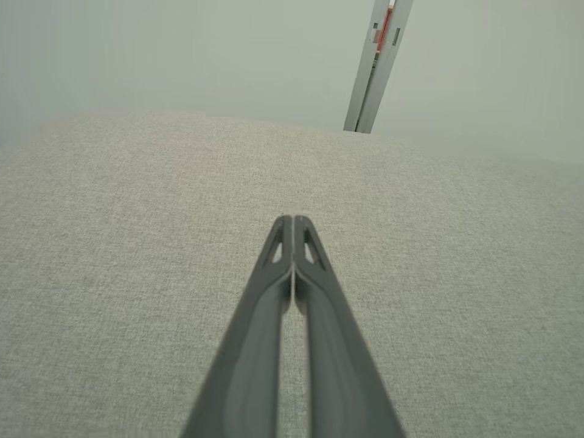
please estimate depth for the spot at pixel <251, 45>
Round it.
Answer:
0.65 meters.
depth from camera for the spot at pixel <369, 207>
Round it.
Answer:
0.29 meters.
the spot at pixel <347, 40> vs the spot at pixel <23, 184>, which is further away
Answer:
The spot at pixel <347, 40>.
